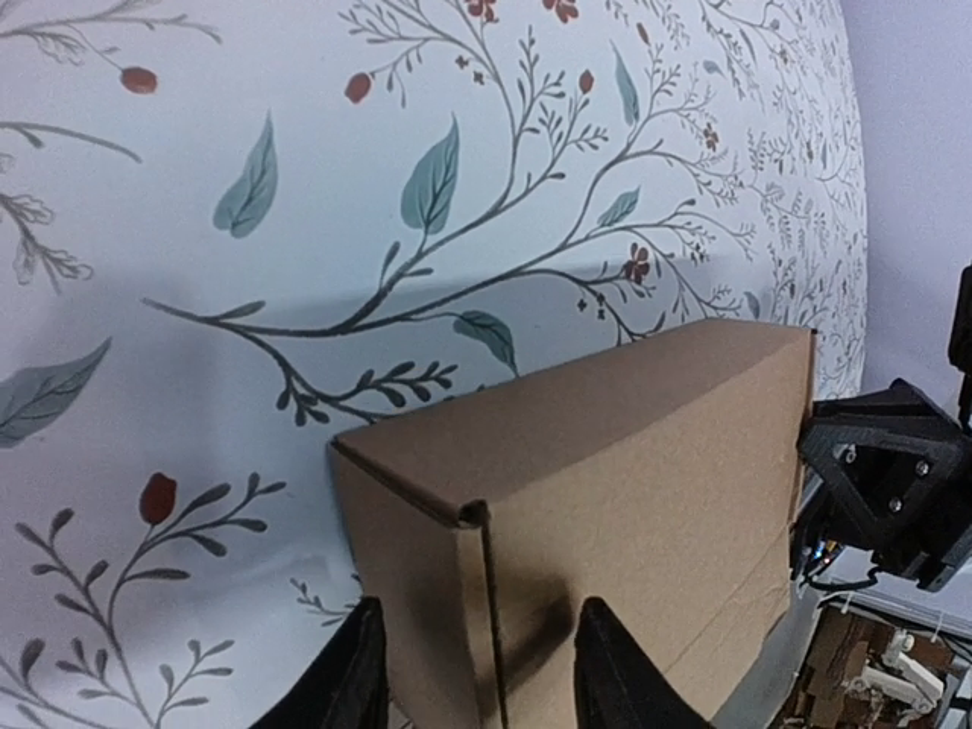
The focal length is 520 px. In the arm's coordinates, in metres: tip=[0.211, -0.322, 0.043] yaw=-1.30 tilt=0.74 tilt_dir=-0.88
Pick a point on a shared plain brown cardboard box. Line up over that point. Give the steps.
Shared plain brown cardboard box: pixel (629, 474)
Going straight down, the gripper lands at: (483, 624)
Offset right in the image ≈ 0.030 m
Offset up in the image ≈ 0.027 m
Image right, in the arm's axes = (cos(yaw), sin(yaw)) = (cos(-1.30), sin(-1.30)) = (0.267, -0.964)
Image up, in the arm's axes = (-sin(yaw), cos(yaw)) = (0.964, 0.267)
Move = offset right × image right + offset up × image up = 0.030 × (0.267, -0.964) + 0.027 × (0.964, 0.267) = (0.034, -0.022) m
Goal = tip + move = (0.211, -0.322) + (0.034, -0.022) = (0.245, -0.344) m
Distance to move = √(0.034² + (-0.022)²) = 0.040 m
Lined up before moving (within 0.02 m)? 0.040 ≥ 0.02, so no
